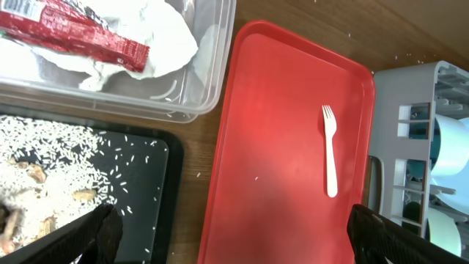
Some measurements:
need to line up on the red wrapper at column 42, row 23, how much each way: left by 6.5 inches, up by 2.7 inches
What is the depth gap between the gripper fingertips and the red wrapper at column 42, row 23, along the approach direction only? 6.1 inches
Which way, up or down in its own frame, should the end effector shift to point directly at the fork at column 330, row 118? down
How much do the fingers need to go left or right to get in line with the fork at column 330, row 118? right by 6.4 inches
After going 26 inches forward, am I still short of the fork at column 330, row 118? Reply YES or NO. NO
